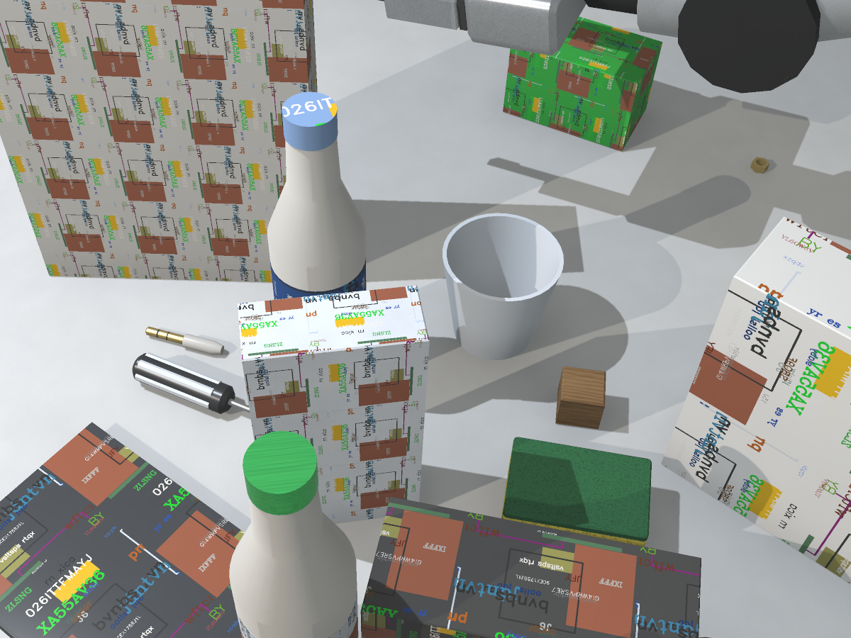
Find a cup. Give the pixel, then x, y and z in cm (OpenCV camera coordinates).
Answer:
(499, 271), at (5.5, -3.5, 77.4)

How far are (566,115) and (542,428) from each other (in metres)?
0.318

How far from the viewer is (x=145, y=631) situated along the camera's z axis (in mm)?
605

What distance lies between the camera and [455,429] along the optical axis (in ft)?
2.357

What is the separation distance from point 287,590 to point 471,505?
0.232 meters

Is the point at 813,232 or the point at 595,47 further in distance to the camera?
the point at 595,47

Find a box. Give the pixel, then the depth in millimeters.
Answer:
[343, 390], 561 millimeters

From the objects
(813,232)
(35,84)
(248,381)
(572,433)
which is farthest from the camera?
(572,433)

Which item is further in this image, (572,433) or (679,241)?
(679,241)

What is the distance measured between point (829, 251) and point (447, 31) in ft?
1.776

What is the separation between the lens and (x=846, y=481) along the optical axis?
23.70 inches

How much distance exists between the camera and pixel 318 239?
61.6 cm

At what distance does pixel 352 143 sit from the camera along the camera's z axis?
0.907m

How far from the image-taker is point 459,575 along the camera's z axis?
549mm

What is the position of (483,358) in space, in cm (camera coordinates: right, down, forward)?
(4.2, 2.8, 75.9)

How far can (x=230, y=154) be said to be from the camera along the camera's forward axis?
70.1 centimetres

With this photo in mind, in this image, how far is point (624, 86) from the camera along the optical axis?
34.04 inches

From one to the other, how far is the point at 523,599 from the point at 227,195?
35.2 centimetres

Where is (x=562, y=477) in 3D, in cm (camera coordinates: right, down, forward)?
(8.6, 9.9, 65.8)
